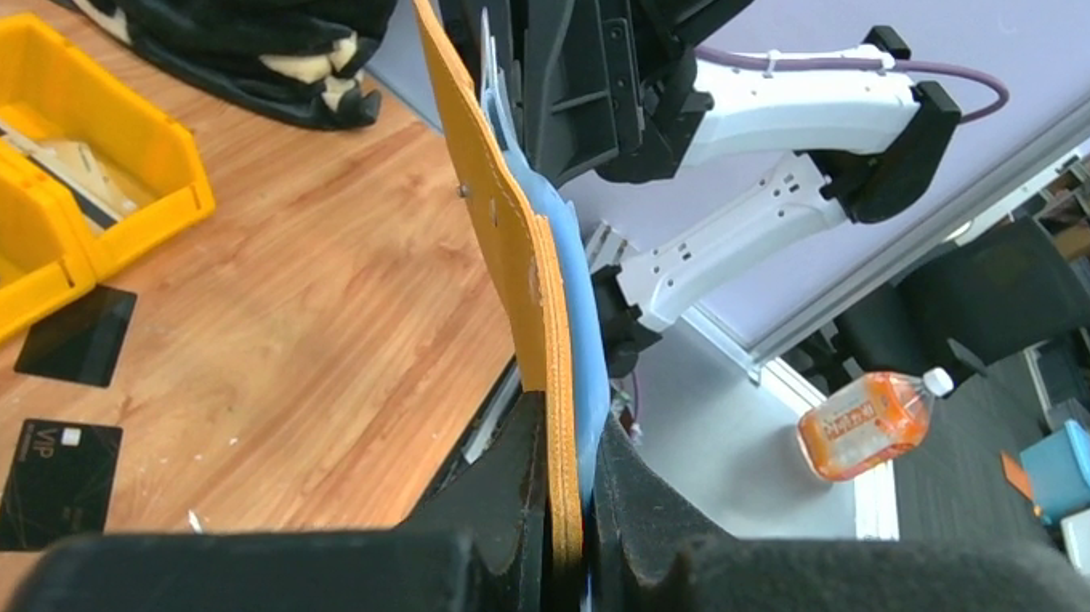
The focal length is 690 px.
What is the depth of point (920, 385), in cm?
85.0
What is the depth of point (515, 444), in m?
0.110
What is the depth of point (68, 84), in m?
0.522
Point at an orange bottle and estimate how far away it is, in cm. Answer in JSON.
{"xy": [869, 422], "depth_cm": 85.6}
